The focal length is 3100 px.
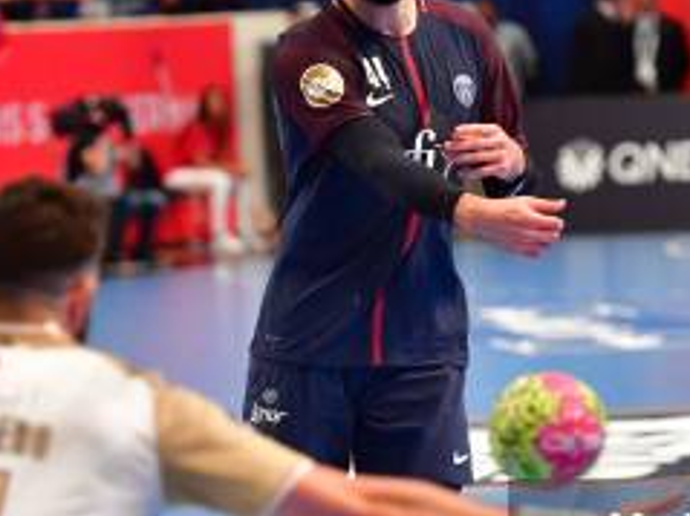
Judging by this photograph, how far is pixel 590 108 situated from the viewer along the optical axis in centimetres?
2626

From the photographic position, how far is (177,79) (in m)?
27.1

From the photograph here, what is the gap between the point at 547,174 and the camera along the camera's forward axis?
26134 mm

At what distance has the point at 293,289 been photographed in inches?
291

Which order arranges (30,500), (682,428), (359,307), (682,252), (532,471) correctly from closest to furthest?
(30,500), (532,471), (359,307), (682,428), (682,252)

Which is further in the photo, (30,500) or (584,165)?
(584,165)

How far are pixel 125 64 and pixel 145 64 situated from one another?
296 mm

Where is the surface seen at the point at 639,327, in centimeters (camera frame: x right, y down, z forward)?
(173, 41, 1814)

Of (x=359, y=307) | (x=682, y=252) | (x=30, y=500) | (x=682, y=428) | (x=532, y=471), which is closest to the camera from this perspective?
(x=30, y=500)

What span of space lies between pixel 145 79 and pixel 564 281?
6.37 meters

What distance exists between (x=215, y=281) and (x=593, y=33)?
7.04 m

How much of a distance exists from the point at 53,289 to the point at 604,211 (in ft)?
71.1

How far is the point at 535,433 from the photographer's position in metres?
6.09

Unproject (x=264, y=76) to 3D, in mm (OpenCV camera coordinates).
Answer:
(-730, -1640, 28015)

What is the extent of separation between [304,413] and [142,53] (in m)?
19.6

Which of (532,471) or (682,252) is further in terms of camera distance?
(682,252)

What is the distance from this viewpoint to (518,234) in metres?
6.53

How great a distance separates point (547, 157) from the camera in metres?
26.3

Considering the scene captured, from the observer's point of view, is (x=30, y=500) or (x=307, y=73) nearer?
(x=30, y=500)

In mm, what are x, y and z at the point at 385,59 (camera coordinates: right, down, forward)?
(95, -467, 7287)

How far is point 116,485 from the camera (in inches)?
175

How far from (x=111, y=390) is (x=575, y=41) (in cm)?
2472

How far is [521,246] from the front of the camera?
658 cm
